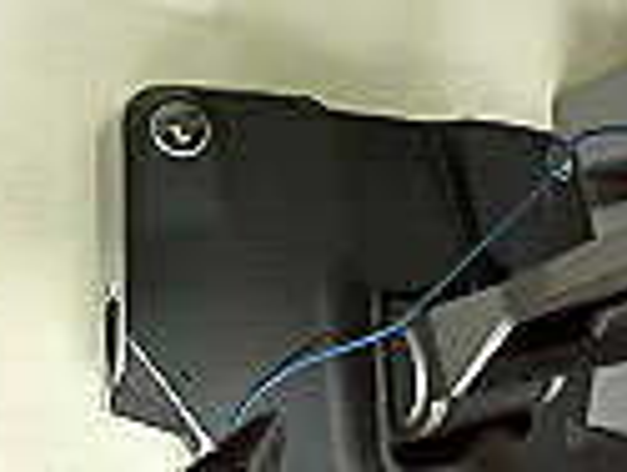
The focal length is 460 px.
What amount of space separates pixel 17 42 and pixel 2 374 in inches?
18.10

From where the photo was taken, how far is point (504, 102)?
102.8 cm

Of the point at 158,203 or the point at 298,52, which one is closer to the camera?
the point at 158,203

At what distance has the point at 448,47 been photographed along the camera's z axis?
0.981 meters

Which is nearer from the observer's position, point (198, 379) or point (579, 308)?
point (579, 308)

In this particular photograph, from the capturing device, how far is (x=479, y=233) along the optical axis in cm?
56.9

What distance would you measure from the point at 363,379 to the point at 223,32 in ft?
2.084

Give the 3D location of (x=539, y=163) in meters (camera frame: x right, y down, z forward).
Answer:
(0.326, -0.105, 0.636)

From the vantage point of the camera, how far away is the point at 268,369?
43.1 centimetres

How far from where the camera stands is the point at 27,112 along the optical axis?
67.2cm

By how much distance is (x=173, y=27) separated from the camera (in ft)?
2.487

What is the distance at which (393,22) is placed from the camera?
3.059ft

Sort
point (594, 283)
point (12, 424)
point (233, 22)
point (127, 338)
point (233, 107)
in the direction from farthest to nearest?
point (233, 22)
point (12, 424)
point (233, 107)
point (127, 338)
point (594, 283)

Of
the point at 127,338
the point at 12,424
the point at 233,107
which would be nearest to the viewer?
the point at 127,338

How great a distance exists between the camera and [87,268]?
2.206 ft

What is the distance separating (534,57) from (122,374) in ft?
3.683

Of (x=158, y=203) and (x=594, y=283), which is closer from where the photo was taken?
(x=594, y=283)

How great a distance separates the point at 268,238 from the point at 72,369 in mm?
387

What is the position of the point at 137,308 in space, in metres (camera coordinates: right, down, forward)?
(-0.154, 0.064, 0.414)

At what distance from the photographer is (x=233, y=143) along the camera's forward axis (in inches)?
18.59

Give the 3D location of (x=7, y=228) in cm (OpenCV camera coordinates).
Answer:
(-41.3, -1.0, 64.8)

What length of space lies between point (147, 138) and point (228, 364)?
0.225 meters

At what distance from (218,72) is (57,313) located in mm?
445
